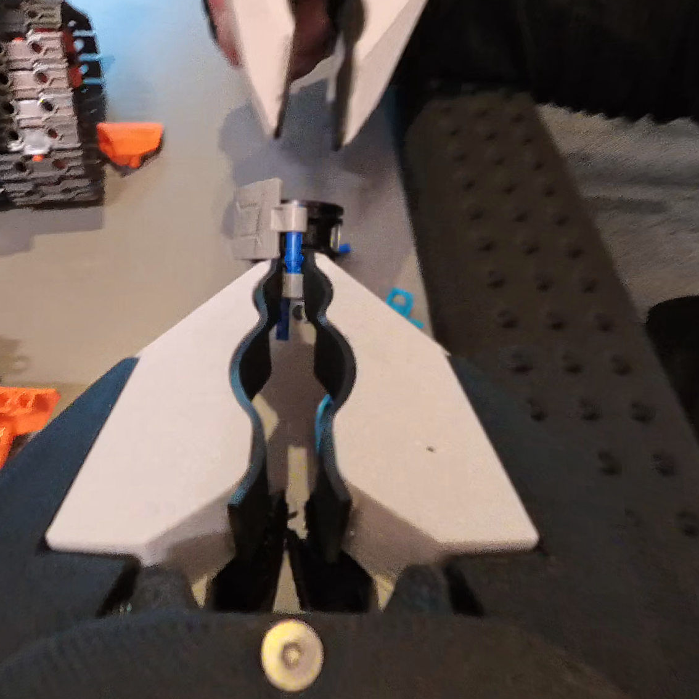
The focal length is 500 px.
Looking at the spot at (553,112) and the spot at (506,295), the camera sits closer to the spot at (506,295).
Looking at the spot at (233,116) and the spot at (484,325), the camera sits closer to the spot at (484,325).
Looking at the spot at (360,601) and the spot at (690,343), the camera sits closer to the spot at (360,601).
